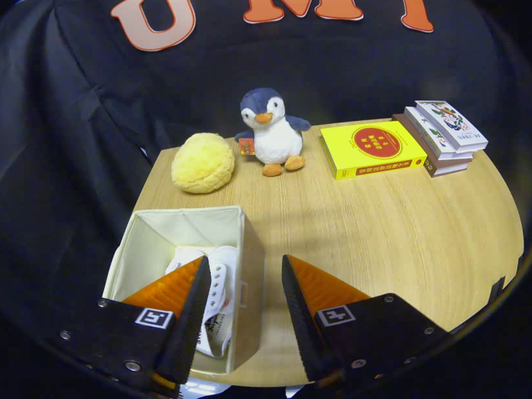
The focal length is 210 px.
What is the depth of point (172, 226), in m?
0.34
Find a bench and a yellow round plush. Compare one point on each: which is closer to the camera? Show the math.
Bench: at (381, 237), depth ≈ 33.7 cm
Yellow round plush: at (203, 162), depth ≈ 46.9 cm
Depths: 33.7 < 46.9
Answer: bench
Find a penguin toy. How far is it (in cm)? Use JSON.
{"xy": [272, 133], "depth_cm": 47.7}
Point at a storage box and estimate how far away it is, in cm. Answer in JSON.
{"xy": [185, 242], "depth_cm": 39.5}
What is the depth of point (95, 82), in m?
0.69
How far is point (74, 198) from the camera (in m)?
0.72
